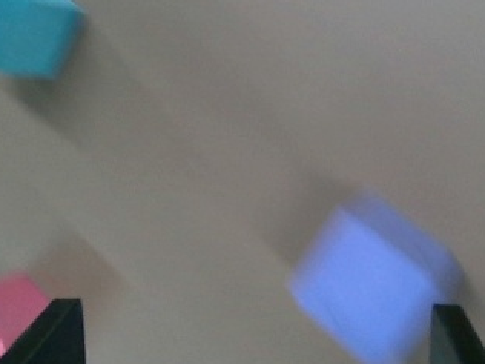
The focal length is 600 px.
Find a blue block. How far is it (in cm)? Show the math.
Location: (370, 278)
Edges: (333, 336), (414, 226)
Span in the image = √((414 - 333)² + (336 - 226)²) = 137 px
Physical span ≈ 7.8 cm
Distance = focal length · physical span / span in the image = 600 · 7.8 / 137 = 34.2 cm
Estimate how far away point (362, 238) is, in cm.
31.3
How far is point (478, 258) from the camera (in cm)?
34.9
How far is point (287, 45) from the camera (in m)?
0.40
